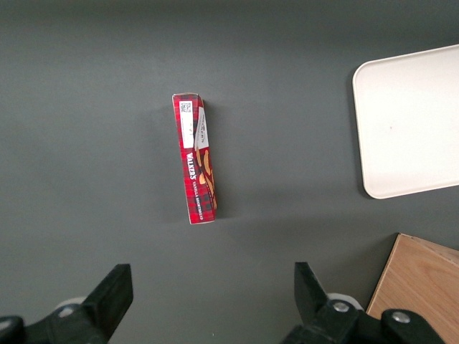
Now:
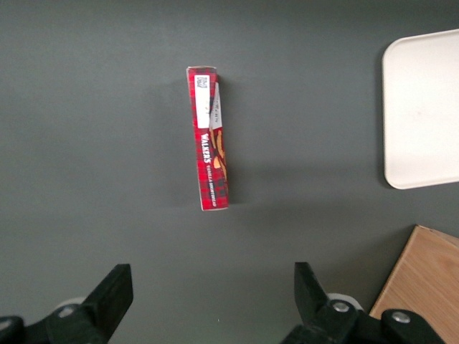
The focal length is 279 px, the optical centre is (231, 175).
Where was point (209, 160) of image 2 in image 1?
[194, 176]
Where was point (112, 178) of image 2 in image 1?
[109, 197]
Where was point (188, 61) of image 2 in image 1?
[176, 88]
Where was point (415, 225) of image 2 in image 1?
[398, 233]
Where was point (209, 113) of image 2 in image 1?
[193, 134]
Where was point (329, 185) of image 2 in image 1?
[312, 198]
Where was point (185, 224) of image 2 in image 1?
[177, 239]
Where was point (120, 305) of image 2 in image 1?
on the gripper
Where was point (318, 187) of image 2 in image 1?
[302, 200]
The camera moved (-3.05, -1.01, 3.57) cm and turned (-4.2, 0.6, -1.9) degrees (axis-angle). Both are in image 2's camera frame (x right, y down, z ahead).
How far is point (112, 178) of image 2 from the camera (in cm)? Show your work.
Match in image 1: (109, 197)
Lens distortion: small
Without the rotation = (109, 197) rotated by (4.2, -0.6, 1.9) degrees = (105, 172)
Disparity in x = 105 - 112 = -7 px, too small to triangulate
Depth ≈ 51.9 cm
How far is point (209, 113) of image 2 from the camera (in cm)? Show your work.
Match in image 1: (193, 134)
Lens distortion: small
Without the rotation = (193, 134) rotated by (4.2, -0.6, 1.9) degrees = (191, 111)
Disparity in x = 191 - 209 = -18 px
Pixels from centre = 191 - 231 = -40 px
Depth = (focal length * move right - pixels from centre * move ahead) / disparity = (279 * (-3.05) - (-40) * 3.57) / (-18) = (-850.95 - (-142.8)) / (-18) = -708.15 / (-18) = 39.3 cm
